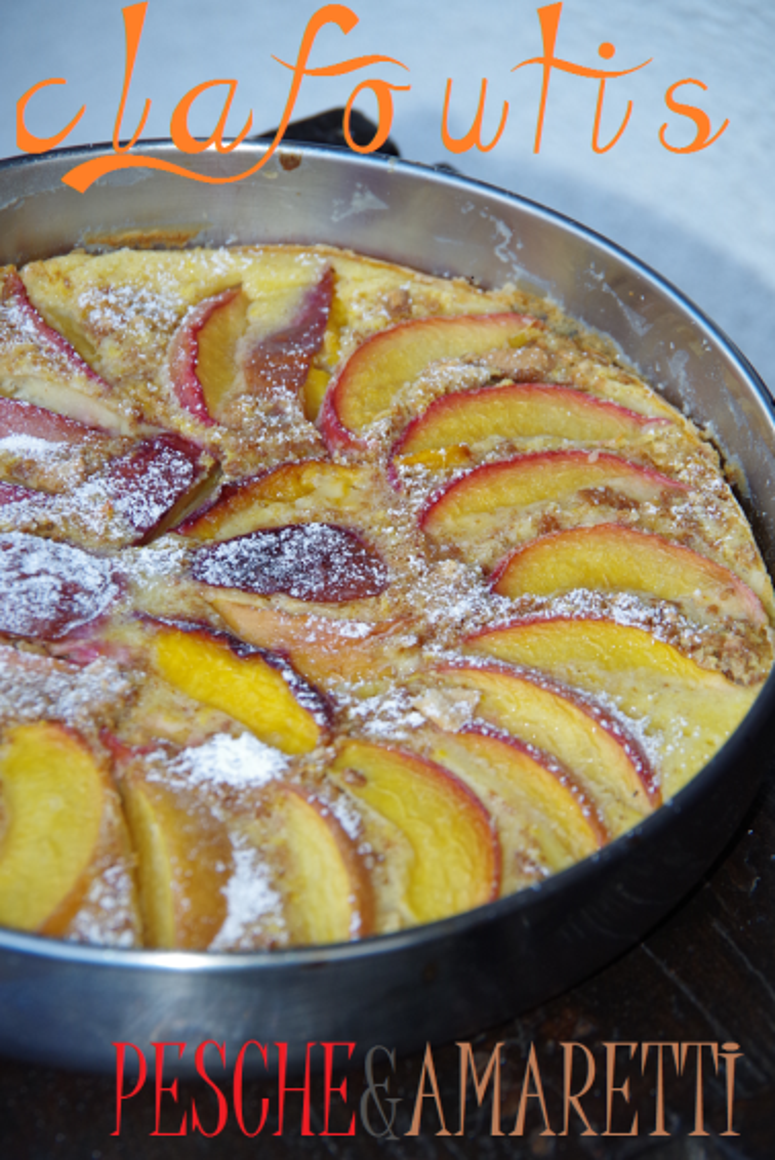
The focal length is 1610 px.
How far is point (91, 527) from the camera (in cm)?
39.5
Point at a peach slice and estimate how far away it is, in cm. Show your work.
Location: (632, 683)
Edge pixels: (482, 632), (732, 730)
Size in the image = √((732 - 482)² + (730 - 632)²) = 269 px
Physical size ≈ 6.2 cm
Depth = focal length × physical size / size in the image = 1610 × 6.2 / 269 = 37.1 cm
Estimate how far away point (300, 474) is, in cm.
41.6
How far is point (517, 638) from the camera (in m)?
0.373
